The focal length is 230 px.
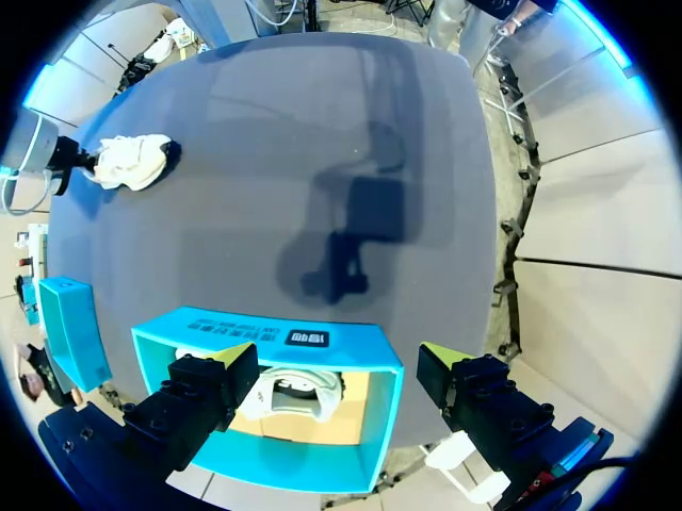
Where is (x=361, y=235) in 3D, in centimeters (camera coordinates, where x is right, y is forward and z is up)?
(3.5, 35.3, 3.9)

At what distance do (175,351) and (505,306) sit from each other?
5.423 ft

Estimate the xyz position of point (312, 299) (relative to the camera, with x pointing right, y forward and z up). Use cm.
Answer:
(-4.2, 35.6, -6.2)

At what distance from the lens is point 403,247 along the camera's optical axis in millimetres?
357

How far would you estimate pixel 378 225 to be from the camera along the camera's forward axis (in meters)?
0.353

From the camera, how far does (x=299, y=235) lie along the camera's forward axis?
0.350 metres

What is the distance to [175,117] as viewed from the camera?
32.6 cm

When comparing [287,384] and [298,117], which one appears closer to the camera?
[287,384]

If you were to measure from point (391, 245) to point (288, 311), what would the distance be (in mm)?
199

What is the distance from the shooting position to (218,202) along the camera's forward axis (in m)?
0.342

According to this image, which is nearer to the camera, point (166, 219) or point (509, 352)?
point (166, 219)

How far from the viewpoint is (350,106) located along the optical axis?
34.0 cm

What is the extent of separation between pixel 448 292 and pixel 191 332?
0.413 meters

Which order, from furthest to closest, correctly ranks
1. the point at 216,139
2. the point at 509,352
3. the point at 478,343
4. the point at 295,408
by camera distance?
the point at 509,352 > the point at 478,343 > the point at 216,139 > the point at 295,408

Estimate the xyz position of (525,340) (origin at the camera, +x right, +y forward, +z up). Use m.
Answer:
(1.209, 1.018, -0.515)

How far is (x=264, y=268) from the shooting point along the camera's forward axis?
351mm

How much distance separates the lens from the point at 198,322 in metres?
0.291

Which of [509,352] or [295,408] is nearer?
[295,408]

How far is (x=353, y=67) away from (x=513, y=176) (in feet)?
4.689

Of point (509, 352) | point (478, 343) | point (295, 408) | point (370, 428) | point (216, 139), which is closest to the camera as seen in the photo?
point (295, 408)

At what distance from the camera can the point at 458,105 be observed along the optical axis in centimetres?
34.6

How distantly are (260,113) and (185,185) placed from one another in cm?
19.5

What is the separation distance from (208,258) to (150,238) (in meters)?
0.162
